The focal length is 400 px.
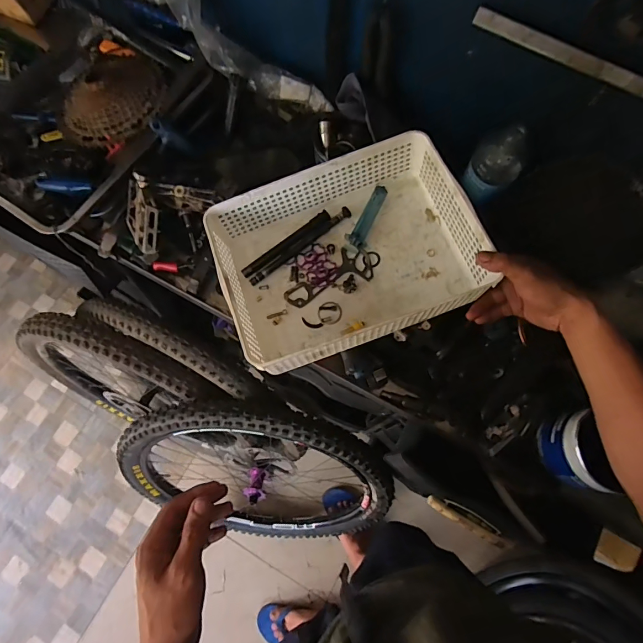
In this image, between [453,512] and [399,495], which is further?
[399,495]

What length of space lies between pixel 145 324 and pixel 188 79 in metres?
0.450

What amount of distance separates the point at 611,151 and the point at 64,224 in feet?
2.572

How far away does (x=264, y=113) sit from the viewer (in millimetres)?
691

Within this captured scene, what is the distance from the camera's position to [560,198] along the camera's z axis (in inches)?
24.68

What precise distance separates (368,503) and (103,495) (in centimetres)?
88.1

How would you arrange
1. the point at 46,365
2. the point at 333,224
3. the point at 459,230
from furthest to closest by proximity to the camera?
the point at 46,365, the point at 333,224, the point at 459,230

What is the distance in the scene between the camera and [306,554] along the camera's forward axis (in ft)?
4.105

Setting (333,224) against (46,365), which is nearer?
(333,224)

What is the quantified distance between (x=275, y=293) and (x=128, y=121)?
37.2 centimetres

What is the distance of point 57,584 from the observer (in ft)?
3.967

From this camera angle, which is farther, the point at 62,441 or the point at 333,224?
the point at 62,441

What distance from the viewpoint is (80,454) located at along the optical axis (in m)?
1.349

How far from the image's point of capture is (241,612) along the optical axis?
121.6 cm

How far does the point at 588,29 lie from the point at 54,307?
1.689 metres

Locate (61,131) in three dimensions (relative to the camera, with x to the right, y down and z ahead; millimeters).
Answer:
(-427, -313, 656)

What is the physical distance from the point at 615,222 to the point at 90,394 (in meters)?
1.355

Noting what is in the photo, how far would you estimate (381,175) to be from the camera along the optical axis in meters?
0.596

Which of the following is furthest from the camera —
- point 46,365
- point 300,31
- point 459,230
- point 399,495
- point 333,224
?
point 399,495

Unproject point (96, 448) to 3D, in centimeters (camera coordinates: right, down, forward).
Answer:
(-74.3, 42.1, 132.1)

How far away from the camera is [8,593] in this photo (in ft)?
3.944

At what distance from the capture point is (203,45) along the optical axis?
2.050ft

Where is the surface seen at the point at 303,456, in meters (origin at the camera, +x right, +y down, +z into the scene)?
(-0.046, 0.350, 1.033)
